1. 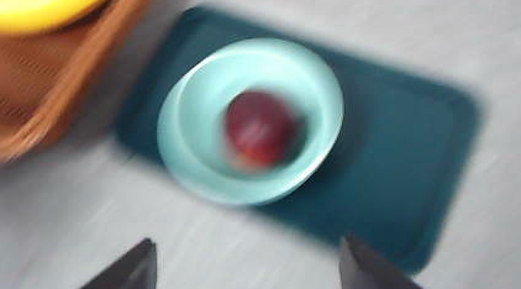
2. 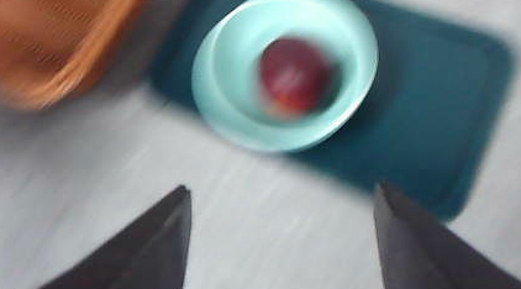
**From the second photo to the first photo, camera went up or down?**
up

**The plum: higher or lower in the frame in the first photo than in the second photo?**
lower

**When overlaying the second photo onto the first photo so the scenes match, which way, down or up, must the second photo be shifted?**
down

